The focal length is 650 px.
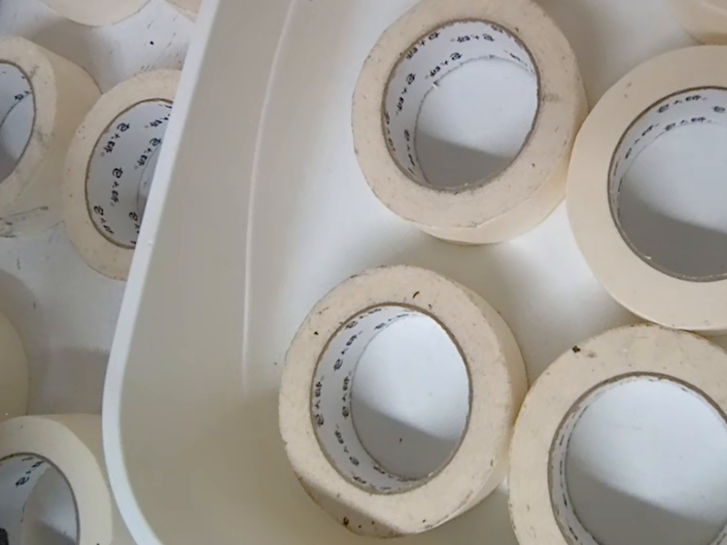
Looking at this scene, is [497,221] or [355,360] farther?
[355,360]

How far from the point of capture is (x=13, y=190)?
434mm

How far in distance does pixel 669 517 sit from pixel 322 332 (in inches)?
7.10

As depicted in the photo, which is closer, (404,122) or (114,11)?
(404,122)

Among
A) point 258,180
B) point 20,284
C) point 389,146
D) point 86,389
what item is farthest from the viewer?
point 20,284

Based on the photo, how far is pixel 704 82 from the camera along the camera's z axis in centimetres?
26.3

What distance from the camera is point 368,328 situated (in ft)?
1.11

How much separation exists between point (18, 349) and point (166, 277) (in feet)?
0.60

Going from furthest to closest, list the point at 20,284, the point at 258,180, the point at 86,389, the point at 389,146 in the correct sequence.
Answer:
the point at 20,284 → the point at 86,389 → the point at 258,180 → the point at 389,146

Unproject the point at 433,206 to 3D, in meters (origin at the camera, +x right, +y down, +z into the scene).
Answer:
(0.036, -0.030, 0.309)

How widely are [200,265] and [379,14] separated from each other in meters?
0.17

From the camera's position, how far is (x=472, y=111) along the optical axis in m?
0.35

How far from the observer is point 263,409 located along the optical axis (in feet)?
1.17

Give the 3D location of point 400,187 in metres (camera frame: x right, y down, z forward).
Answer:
(0.021, -0.039, 0.319)

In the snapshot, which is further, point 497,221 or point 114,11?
point 114,11

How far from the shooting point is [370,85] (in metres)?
0.34

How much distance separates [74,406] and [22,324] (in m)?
0.07

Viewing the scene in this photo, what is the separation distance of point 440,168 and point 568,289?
9.4 centimetres

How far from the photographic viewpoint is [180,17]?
1.466 ft

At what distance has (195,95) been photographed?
0.32m

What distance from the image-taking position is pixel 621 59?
12.41 inches

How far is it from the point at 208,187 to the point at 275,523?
0.15 meters

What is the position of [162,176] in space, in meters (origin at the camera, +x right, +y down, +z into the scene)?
(-0.085, -0.041, 0.315)
